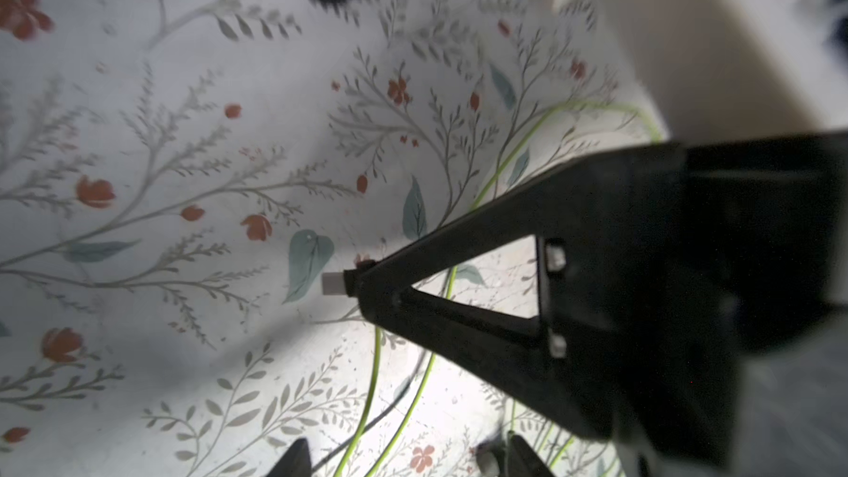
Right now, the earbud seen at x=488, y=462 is 11.0 centimeters from the gripper tips.
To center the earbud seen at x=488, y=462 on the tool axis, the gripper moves 4.7 centimeters to the right and 8.4 centimeters down.
